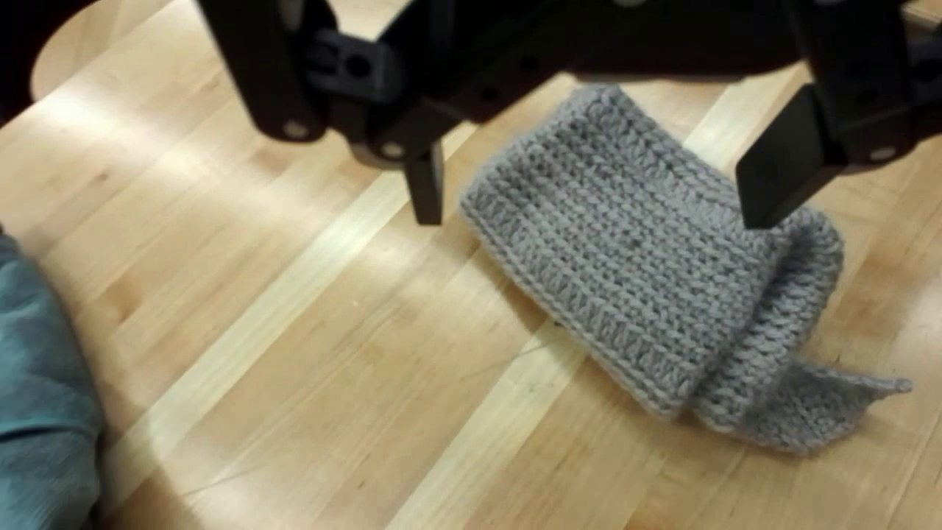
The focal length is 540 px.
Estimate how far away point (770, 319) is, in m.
0.21
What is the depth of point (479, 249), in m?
0.26
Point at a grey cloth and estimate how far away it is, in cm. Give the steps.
Pixel: (633, 249)
Edges: (541, 125), (853, 427)
Size in pixels = sqrt((853 - 541)^2 + (427 - 125)^2) = 434 px
True size ≈ 17.3 cm
Distance from the camera = focal length * true size / size in pixels = 540 * 17.3 / 434 = 21.5 cm
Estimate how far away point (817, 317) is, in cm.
20.8
